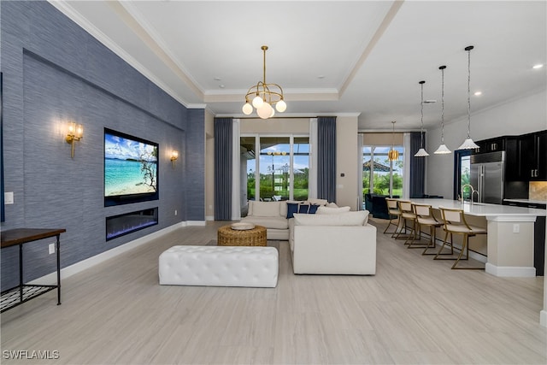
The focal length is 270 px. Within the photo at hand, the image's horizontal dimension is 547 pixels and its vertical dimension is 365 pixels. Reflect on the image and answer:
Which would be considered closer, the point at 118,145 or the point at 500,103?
the point at 118,145

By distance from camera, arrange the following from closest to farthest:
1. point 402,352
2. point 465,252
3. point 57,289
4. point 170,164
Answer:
point 402,352
point 57,289
point 465,252
point 170,164

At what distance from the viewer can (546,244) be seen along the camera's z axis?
220cm

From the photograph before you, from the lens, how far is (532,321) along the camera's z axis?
2.34 m

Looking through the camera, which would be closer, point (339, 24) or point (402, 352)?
point (402, 352)

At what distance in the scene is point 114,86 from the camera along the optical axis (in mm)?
3979

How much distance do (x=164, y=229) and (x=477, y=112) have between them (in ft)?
29.0

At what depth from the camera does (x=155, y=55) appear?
423 centimetres

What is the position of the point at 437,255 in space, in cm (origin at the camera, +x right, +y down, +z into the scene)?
(258, 114, 418)

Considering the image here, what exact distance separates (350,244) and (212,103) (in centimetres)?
508

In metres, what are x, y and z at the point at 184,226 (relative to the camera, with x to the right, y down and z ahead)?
(-2.33, 1.16, 6.91)

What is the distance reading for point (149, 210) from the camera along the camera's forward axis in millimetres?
5387

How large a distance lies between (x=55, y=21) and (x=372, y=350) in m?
4.51

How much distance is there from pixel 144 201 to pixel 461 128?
907cm

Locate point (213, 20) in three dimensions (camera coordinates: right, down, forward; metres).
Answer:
(-0.83, -2.21, 3.63)

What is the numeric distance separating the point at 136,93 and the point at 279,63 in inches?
102

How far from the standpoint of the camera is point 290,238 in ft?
14.5

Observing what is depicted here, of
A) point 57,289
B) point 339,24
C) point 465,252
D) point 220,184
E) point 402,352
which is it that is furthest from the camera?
point 220,184

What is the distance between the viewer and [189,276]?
3084mm

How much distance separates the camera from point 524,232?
11.4 feet

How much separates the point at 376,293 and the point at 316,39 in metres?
3.68

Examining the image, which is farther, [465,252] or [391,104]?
[391,104]

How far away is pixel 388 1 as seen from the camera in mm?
3174
